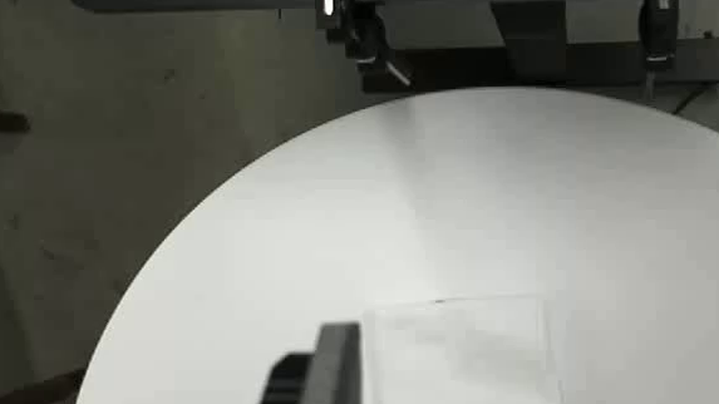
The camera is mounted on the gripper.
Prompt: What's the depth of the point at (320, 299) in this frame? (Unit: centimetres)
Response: 91.8 cm.

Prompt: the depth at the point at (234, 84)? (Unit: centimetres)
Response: 189.2 cm.

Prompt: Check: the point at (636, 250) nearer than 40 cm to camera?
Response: No.

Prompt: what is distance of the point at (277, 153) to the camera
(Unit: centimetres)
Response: 93.7 cm.

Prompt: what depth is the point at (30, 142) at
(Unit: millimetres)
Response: 2011 mm.

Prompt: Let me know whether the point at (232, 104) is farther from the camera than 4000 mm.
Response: No.

